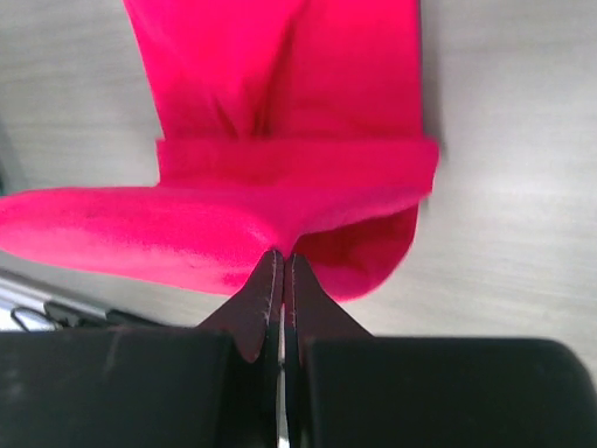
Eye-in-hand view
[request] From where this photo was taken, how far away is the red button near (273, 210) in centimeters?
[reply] No red button in view
